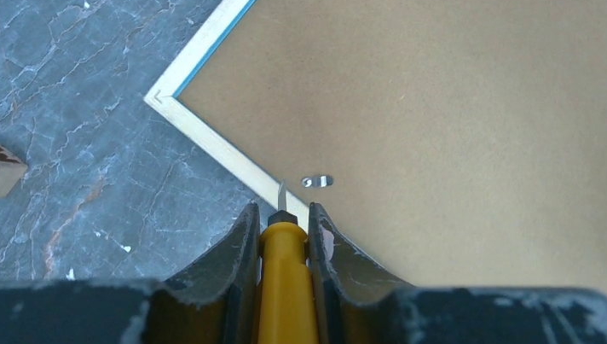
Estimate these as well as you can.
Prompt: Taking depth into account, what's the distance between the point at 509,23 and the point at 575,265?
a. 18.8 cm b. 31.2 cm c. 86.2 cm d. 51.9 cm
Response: a

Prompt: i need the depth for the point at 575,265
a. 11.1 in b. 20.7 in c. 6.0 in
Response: a

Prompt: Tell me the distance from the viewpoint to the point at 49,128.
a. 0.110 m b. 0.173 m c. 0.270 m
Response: c

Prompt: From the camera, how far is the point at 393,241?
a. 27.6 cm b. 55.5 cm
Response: a

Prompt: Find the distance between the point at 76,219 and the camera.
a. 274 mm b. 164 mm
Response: a

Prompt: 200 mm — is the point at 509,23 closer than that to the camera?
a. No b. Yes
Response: a

